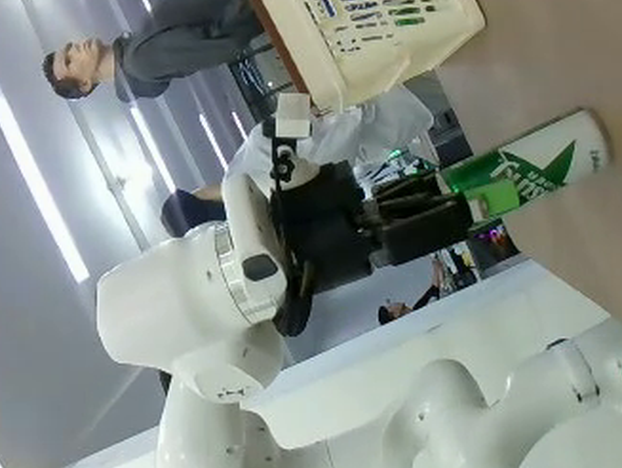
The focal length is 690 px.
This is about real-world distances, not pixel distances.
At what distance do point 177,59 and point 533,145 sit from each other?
154.2 centimetres

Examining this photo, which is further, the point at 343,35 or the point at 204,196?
the point at 204,196

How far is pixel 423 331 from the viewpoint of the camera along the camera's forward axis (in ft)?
6.230

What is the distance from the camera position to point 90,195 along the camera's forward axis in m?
3.906

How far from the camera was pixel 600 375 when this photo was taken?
89.2 centimetres

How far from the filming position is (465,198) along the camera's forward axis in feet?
1.643

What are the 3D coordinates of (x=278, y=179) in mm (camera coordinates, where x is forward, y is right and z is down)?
(513, -24, -41)

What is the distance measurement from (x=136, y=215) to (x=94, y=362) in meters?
1.563

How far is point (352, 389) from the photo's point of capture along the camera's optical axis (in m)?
1.915

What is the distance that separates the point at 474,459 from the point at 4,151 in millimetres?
2953

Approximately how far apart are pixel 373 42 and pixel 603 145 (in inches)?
10.67

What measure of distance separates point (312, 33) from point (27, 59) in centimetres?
375.1

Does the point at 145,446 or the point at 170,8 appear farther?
the point at 145,446

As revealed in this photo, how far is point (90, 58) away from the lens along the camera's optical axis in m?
2.018

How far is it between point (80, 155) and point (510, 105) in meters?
3.727

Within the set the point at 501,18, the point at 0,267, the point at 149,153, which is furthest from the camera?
the point at 149,153

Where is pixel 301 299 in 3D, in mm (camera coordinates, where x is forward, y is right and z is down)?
(522, -7, 50)

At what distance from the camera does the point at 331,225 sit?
520 mm

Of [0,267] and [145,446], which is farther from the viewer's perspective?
[0,267]

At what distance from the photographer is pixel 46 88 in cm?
396.6

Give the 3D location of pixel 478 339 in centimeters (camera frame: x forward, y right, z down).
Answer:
(188.7, 47.9, 29.7)

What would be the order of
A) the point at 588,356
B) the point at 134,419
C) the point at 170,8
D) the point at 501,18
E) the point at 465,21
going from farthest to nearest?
the point at 134,419, the point at 170,8, the point at 588,356, the point at 465,21, the point at 501,18

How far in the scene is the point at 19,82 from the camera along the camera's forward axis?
11.936 ft
